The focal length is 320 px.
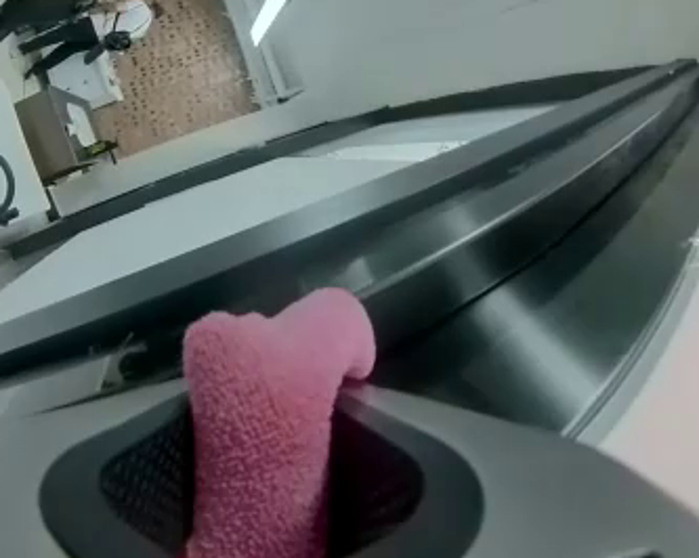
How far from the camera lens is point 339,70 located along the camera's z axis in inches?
86.98

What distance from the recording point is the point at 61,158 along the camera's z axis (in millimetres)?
1060

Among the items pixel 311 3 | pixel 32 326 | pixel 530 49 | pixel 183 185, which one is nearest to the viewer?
pixel 32 326

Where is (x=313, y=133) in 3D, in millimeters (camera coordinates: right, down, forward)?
(-177, -825, 1671)

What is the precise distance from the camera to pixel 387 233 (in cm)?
17.6

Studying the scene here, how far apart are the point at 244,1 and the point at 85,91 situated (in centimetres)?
201.2

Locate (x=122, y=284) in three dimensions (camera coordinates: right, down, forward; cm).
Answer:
(-12.9, 0.8, 15.3)

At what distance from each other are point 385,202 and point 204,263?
107 millimetres

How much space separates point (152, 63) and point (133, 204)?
241.2cm

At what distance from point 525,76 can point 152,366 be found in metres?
1.533

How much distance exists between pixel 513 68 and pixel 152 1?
143.31 inches

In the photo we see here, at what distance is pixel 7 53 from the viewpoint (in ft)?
4.148

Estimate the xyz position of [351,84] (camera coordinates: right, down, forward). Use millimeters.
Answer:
(78, -1459, 2154)

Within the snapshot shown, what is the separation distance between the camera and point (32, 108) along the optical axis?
2.890 ft

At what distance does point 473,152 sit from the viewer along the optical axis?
229 mm

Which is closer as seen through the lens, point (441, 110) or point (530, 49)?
point (530, 49)

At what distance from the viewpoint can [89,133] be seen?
1.385m

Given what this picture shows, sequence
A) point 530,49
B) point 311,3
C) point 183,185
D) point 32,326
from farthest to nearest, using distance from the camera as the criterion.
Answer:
point 311,3
point 183,185
point 530,49
point 32,326

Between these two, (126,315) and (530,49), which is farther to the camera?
(530,49)

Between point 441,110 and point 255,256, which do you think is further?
point 441,110

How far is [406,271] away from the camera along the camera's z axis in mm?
151

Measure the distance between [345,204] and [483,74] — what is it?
1523mm

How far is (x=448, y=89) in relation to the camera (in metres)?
1.482
